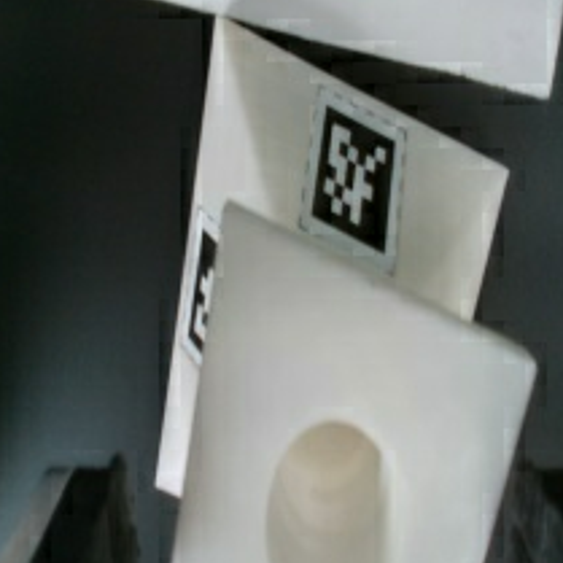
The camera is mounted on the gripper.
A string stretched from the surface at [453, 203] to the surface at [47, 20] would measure 12.3 cm.
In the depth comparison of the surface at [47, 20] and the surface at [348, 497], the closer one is the surface at [348, 497].
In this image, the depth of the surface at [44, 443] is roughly 15.1 cm.
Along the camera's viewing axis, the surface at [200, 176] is 12.0 cm out.
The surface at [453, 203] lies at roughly 11.9 cm from the camera.
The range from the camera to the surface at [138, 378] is 14.6 cm.
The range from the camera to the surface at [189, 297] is 12.8 cm.
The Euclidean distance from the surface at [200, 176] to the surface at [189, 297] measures 2.1 cm.
